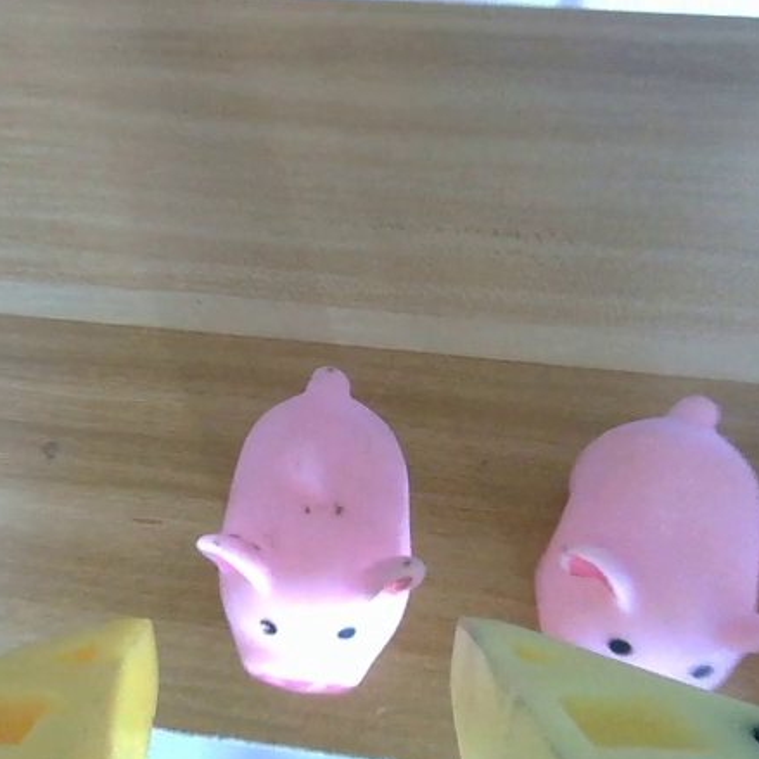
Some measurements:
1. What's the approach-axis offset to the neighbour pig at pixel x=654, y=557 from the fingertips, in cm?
1 centimeter forward.
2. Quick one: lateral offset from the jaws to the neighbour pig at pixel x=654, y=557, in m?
Looks like 0.05 meters to the right.
